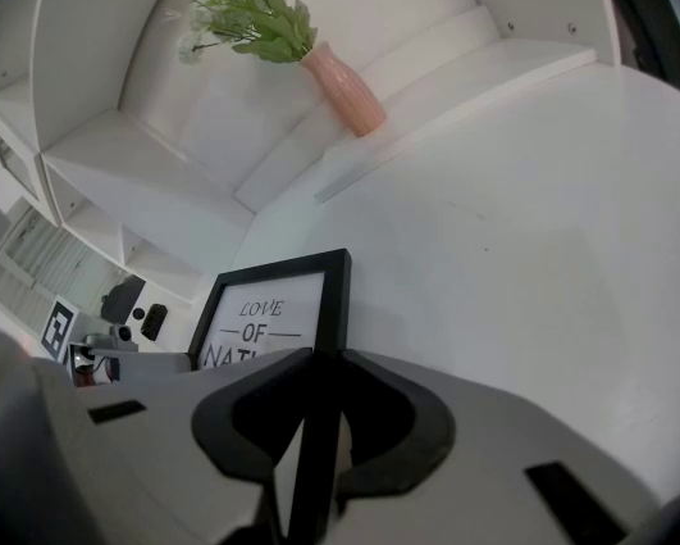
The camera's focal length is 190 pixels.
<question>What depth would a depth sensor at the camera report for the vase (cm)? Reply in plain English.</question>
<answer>From the lens, the vase is about 18.2 cm away.</answer>
